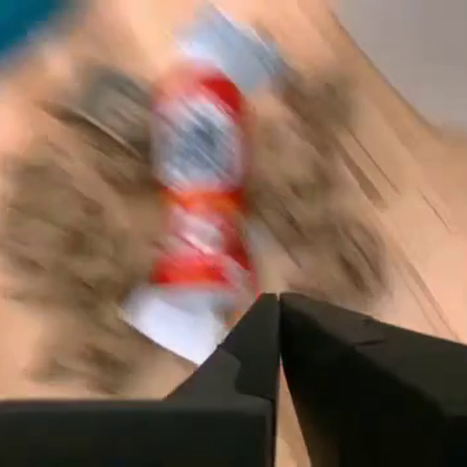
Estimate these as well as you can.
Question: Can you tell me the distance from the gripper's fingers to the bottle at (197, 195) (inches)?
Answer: 6 inches

